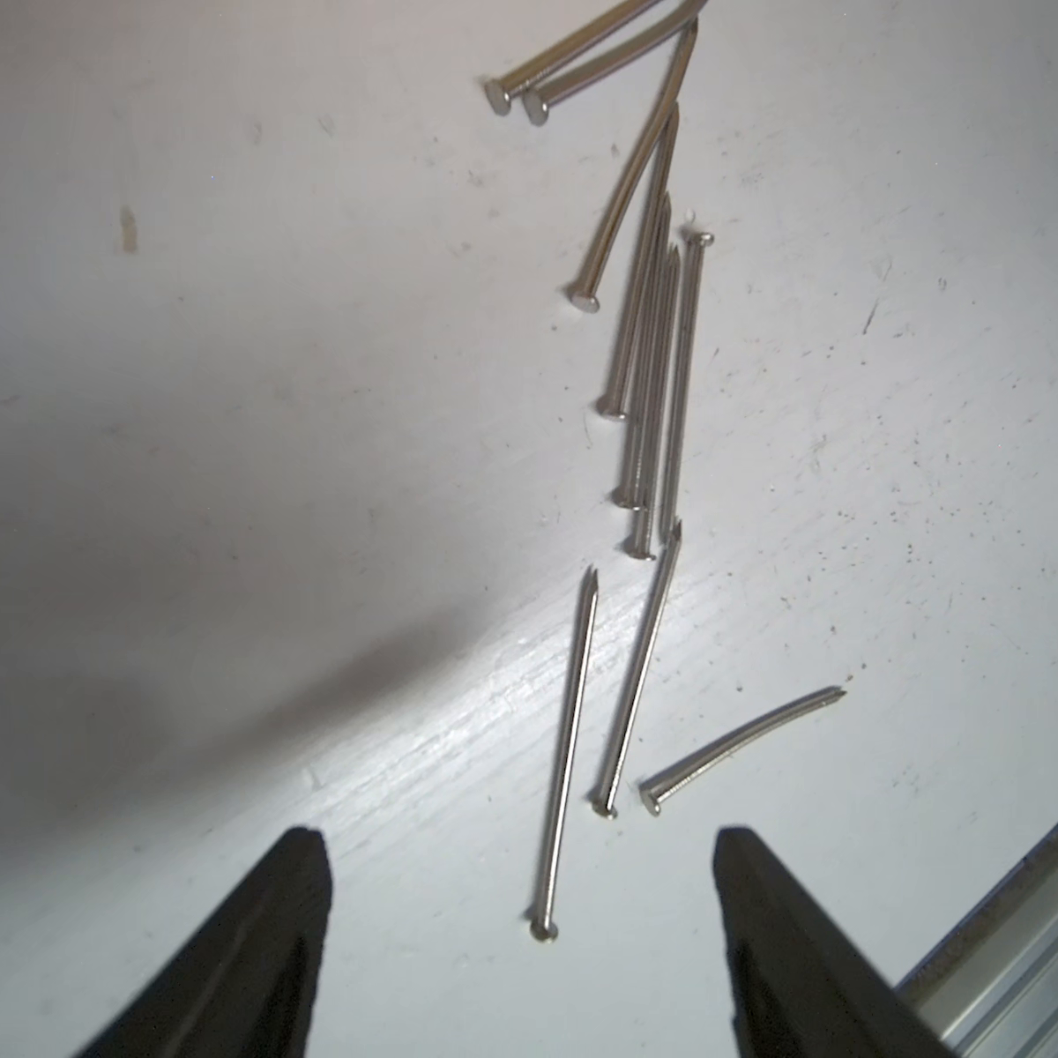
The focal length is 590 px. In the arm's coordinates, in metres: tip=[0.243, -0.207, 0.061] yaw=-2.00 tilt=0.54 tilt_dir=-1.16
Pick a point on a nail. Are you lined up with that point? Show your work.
Nail: pixel (662, 784)
Going straight down, the gripper lands at: (450, 727)
Offset right in the image ≈ 0.060 m
Offset up in the image ≈ -0.024 m
Image right, in the arm's axes = (cos(yaw), sin(yaw)) = (cos(-2.00), sin(-2.00)) = (-0.416, -0.909)
Image up, in the arm's axes = (-sin(yaw), cos(yaw)) = (0.909, -0.416)
Move = offset right × image right + offset up × image up = 0.060 × (-0.416, -0.909) + (-0.024) × (0.909, -0.416) = (-0.047, -0.045) m
Goal = tip + move = (0.243, -0.207) + (-0.047, -0.045) = (0.196, -0.252) m
Distance to move = √((-0.047)² + (-0.045)²) = 0.065 m
Lined up (within 0.02 m)? 0.065 ≥ 0.02, so no
